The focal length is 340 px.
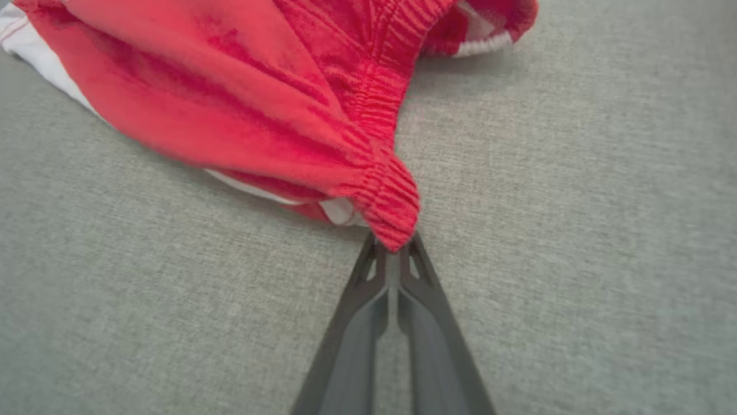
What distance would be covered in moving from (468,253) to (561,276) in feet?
0.093

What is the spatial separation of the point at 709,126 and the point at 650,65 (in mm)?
36

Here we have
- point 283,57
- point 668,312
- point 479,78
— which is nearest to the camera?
point 668,312

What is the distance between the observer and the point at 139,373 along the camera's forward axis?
0.110 m

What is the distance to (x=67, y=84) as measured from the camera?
0.564 feet

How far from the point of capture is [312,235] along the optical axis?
0.118 m

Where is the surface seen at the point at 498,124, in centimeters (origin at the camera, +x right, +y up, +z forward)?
(5.0, 3.2, 12.9)

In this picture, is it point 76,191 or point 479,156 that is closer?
point 479,156

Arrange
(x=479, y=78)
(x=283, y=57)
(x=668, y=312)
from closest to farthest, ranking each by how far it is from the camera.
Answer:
(x=668, y=312)
(x=283, y=57)
(x=479, y=78)

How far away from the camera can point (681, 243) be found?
99 millimetres

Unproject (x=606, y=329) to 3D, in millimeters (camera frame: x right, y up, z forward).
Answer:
(68, -35, 92)

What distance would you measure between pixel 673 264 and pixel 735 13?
155mm

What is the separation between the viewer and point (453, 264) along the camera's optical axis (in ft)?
0.348

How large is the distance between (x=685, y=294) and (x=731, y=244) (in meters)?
0.024

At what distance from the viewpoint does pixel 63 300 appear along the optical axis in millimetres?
126

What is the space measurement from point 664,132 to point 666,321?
0.071 metres

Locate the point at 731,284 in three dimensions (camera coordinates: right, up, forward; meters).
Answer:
(0.107, -0.023, 0.092)

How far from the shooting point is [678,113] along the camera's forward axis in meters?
0.122

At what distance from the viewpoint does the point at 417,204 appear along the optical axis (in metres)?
0.095

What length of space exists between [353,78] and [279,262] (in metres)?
0.073

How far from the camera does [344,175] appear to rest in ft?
0.323

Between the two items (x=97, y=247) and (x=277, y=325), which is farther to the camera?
(x=97, y=247)

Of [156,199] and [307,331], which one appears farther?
[156,199]
